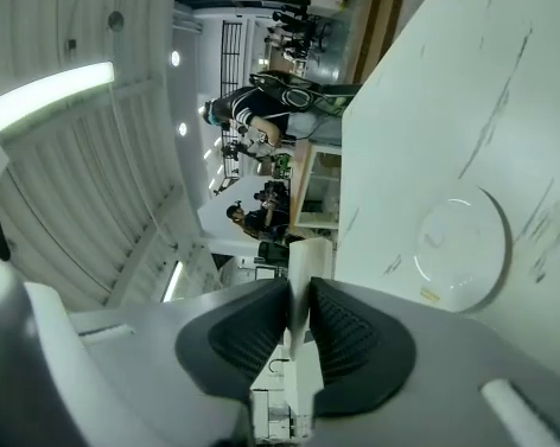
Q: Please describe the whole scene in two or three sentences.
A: The view appears turned on its side and shows a gripper with dark, ridged finger pads closed around a pale object. Beside it is a white tabletop with grey veining, on which a round, pale plate rests. In the background, several people and various pieces of equipment can be seen in a large room with a white ceiling and bright lights.
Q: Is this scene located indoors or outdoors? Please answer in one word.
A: Indoors
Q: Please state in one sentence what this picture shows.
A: The picture shows a gripper holding a pale object near a round plate on a white, grey-veined tabletop, with people and equipment in the large room beyond.
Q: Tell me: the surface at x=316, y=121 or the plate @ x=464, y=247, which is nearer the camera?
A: I'd say the plate @ x=464, y=247.
